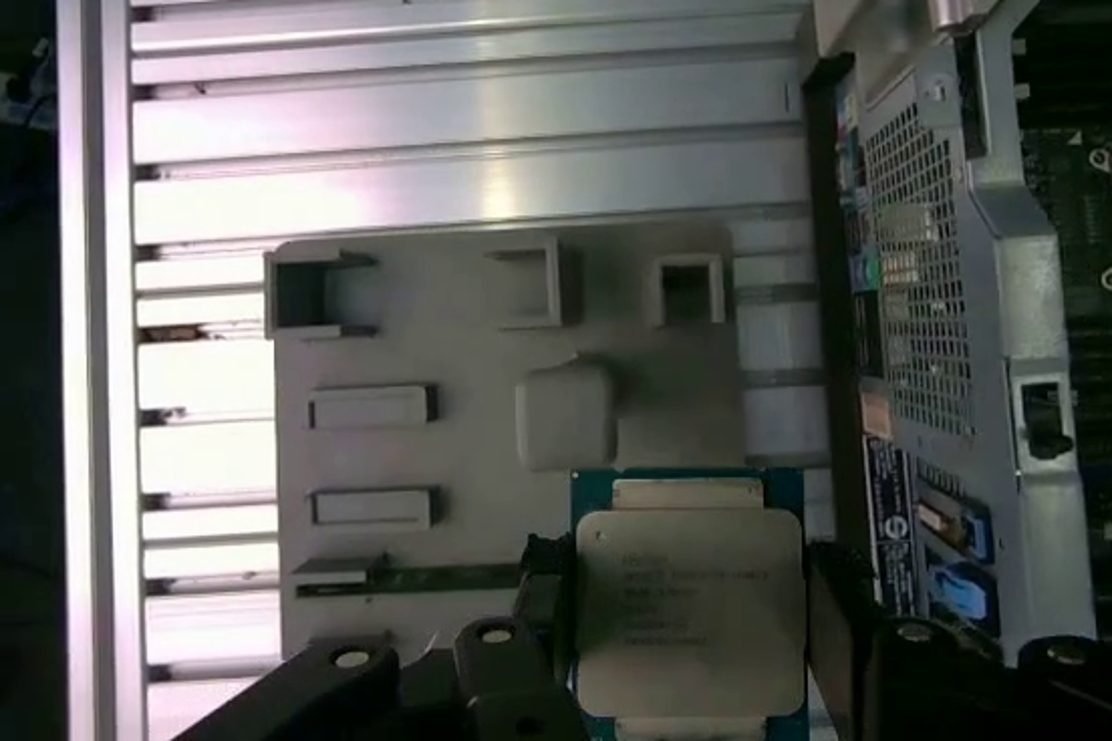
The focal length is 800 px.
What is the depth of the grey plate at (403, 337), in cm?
37.3
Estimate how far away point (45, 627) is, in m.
1.187
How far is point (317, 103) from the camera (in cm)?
38.7
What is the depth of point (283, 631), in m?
0.364
